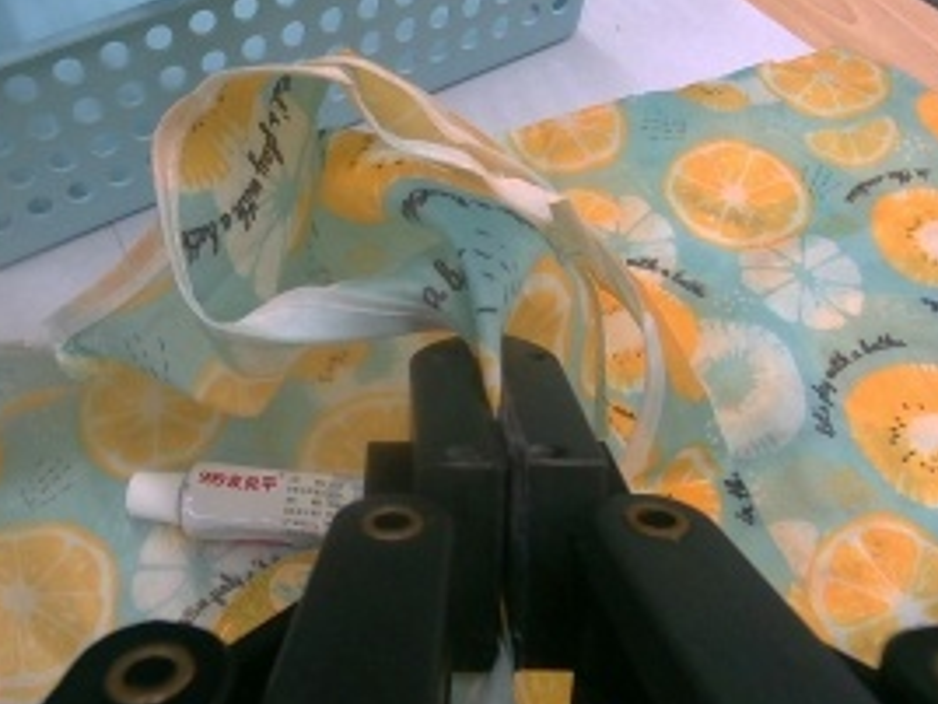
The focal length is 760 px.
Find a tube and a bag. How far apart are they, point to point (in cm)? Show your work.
Tube: pixel (236, 502), depth ≈ 20.6 cm
Bag: pixel (789, 267), depth ≈ 26.1 cm
Difference across the image ≈ 19.1 cm
Depth difference = 26.1 − 20.6 = 5.5 cm
Distance = √(difference across the image² + depth difference²) = √(19.1² + 5.5²) = 19.9 cm
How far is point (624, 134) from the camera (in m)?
0.295
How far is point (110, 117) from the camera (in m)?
0.252
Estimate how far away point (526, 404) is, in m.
0.089
